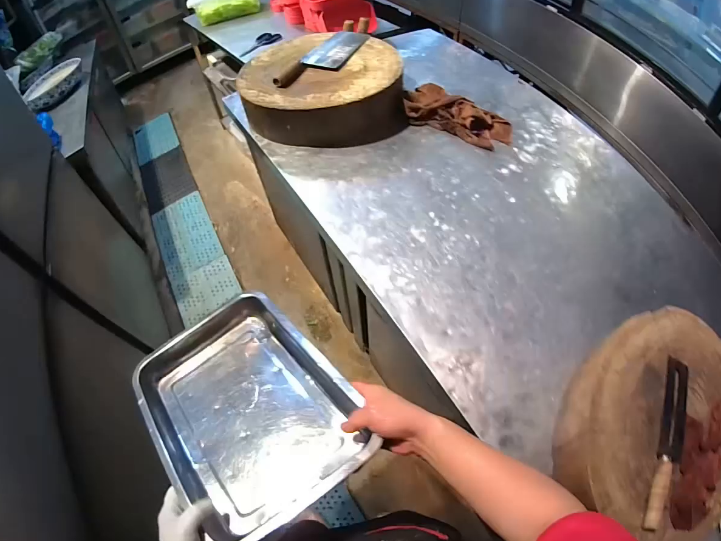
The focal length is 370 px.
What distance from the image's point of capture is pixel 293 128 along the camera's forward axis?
761 mm

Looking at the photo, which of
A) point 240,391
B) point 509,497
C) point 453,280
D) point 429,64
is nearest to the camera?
point 509,497

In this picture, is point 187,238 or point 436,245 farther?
point 187,238

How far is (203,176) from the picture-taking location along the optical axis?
5.870 feet

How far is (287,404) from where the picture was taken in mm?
489

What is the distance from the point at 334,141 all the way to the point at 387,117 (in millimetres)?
130

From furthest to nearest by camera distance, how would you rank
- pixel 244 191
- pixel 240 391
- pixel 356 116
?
pixel 244 191 > pixel 356 116 > pixel 240 391

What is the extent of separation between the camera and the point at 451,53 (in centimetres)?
97.5

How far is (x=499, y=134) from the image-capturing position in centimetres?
79.9

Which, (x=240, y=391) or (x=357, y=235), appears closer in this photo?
(x=240, y=391)

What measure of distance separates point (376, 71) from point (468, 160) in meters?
0.29

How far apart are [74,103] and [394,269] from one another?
4.914 feet

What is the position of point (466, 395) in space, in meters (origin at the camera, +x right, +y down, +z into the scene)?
(0.161, 0.185, 0.522)

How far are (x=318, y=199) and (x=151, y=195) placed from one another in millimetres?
1478

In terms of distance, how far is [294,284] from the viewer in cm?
146.8

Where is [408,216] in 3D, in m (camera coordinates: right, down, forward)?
(0.090, -0.101, 0.693)

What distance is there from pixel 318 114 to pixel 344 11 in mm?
528

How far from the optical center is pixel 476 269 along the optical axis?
25.07 inches

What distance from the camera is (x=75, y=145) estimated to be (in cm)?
91.3

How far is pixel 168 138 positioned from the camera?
6.397 ft

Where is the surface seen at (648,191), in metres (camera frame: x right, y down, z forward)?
(0.732, -0.213, 0.722)

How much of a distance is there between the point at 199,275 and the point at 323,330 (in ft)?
2.00

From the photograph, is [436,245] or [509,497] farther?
[436,245]
